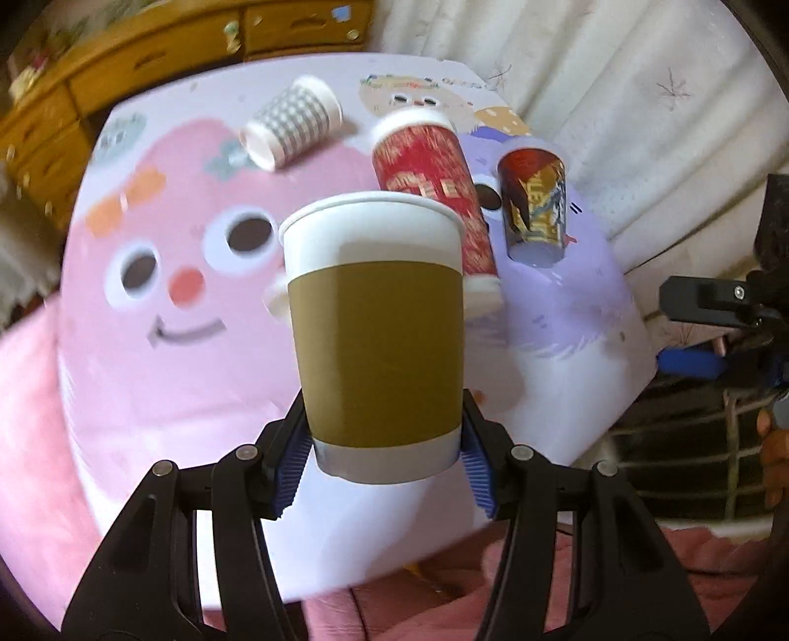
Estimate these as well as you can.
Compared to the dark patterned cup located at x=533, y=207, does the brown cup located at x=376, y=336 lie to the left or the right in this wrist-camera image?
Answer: left
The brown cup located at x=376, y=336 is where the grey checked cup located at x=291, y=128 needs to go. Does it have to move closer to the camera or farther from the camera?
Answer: closer
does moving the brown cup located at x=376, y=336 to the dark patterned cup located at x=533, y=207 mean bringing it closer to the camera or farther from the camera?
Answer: farther
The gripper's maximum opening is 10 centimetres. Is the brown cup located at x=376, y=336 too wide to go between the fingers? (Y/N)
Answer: N.
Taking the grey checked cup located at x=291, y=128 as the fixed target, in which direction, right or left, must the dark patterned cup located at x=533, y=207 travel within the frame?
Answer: left
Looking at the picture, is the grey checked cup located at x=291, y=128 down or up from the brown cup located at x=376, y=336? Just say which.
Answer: up
